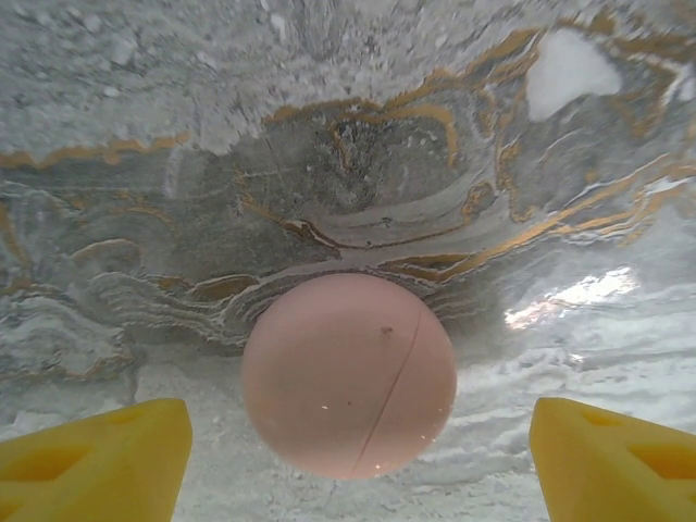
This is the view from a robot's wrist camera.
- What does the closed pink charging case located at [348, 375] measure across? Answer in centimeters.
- Roughly 4.8 cm.
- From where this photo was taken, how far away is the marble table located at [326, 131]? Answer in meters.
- Its depth is about 0.096 m.
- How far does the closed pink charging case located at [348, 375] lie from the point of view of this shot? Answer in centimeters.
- 8.9 cm, roughly.
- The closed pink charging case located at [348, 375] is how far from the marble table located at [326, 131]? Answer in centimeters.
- It comes to 5.4 cm.
